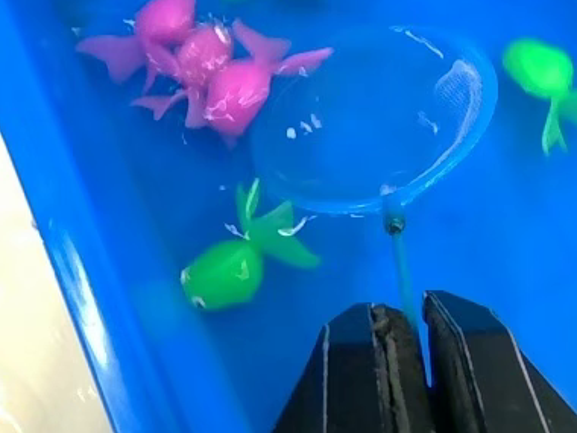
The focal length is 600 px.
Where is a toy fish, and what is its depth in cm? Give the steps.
Pixel: (223, 277)
Opposite edges: (181, 274), (292, 219)
Apparent size = sqrt((292 - 181)^2 + (274 - 219)^2) = 124 px
True size: about 3.4 cm
Depth = focal length * true size / apparent size = 600 * 3.4 / 124 = 16.5 cm
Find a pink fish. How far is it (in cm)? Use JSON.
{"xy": [167, 18], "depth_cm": 18.2}
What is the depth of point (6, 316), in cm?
18.0
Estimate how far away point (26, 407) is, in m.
0.172
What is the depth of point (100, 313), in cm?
10.4
